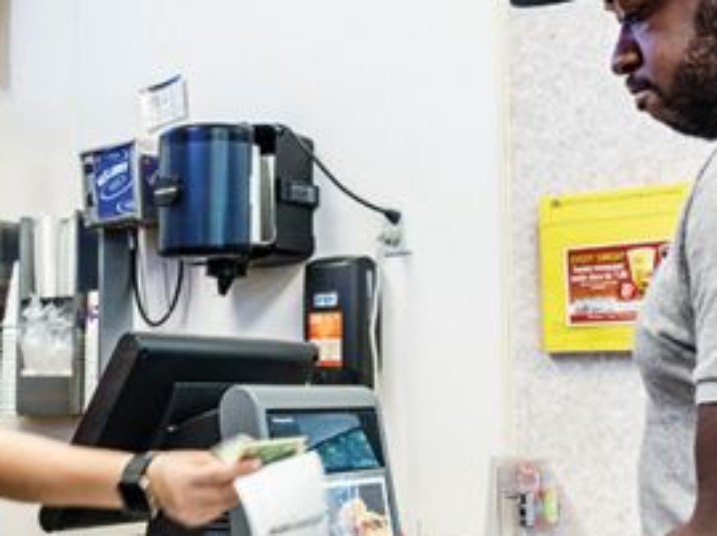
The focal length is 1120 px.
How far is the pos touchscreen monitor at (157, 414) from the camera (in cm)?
150.0
